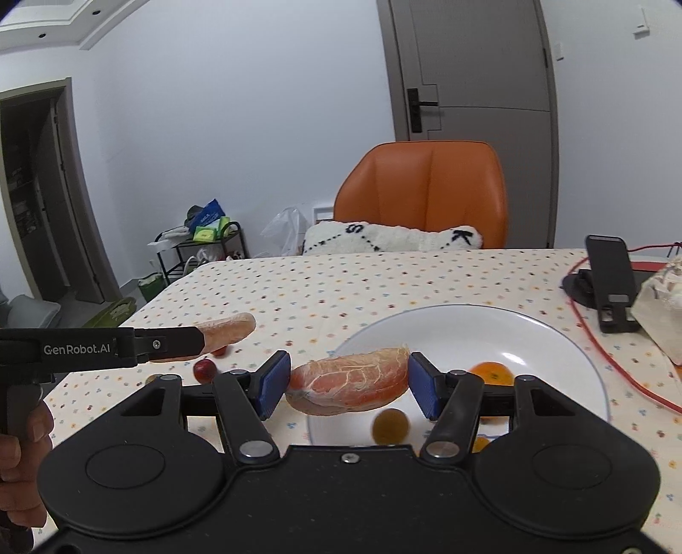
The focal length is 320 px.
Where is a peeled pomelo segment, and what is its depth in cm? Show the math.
Pixel: (348, 386)
Endpoints: (344, 355), (354, 412)
Span in the image = √((354 - 344)² + (412 - 355)²) = 58 px
Physical span ≈ 2.4 cm
Distance = focal length × physical span / span in the image = 320 × 2.4 / 58 = 13.2 cm
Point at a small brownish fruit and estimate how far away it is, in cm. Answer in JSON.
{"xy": [390, 426], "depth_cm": 18.5}
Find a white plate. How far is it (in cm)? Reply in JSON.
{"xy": [554, 341], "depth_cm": 21.3}
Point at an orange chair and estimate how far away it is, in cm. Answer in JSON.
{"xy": [426, 192], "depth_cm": 78.3}
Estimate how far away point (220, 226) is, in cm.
177.9
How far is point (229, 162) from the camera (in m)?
1.74
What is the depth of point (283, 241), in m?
1.65
